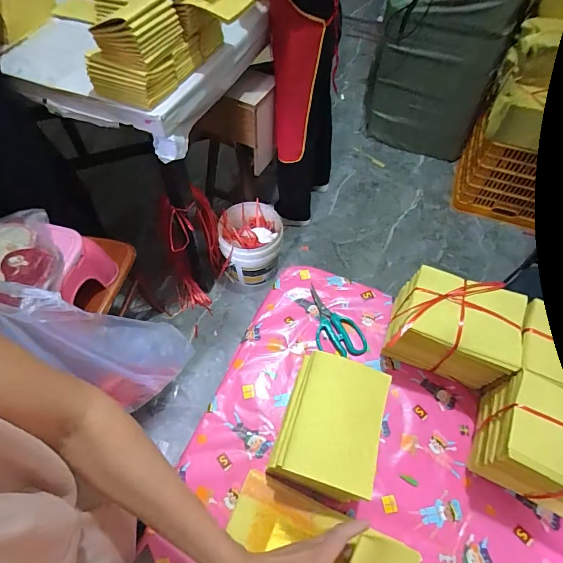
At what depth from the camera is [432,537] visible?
50.1 cm

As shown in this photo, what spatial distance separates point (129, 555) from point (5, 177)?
1.185 m

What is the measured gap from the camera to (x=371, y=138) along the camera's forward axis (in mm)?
1894

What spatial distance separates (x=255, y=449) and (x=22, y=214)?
0.886 metres

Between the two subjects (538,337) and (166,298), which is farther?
(166,298)

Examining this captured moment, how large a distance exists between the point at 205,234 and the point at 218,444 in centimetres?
94.2

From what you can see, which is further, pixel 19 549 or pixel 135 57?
pixel 135 57

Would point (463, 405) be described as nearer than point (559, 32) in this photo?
Yes

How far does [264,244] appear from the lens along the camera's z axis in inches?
54.56

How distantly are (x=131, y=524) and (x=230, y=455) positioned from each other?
16.0 cm

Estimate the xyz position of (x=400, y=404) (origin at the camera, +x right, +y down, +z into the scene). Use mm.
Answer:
(190, 196, 591)

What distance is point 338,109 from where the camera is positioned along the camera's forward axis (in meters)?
2.061

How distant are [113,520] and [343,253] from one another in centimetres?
139.4

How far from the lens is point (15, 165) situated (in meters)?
1.181

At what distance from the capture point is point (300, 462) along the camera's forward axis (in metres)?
0.452

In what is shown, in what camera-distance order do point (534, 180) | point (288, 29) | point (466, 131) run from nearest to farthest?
point (288, 29) → point (534, 180) → point (466, 131)

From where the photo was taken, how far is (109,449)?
322mm

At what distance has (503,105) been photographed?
54.53 inches

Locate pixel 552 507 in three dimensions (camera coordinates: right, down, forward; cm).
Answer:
(37.6, 31.4, 51.4)

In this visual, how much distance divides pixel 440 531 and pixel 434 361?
230 millimetres

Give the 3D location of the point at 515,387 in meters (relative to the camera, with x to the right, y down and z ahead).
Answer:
(0.312, 0.141, 0.493)

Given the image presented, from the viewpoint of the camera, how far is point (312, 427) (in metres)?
0.473

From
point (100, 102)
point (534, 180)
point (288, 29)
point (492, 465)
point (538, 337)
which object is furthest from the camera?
point (534, 180)
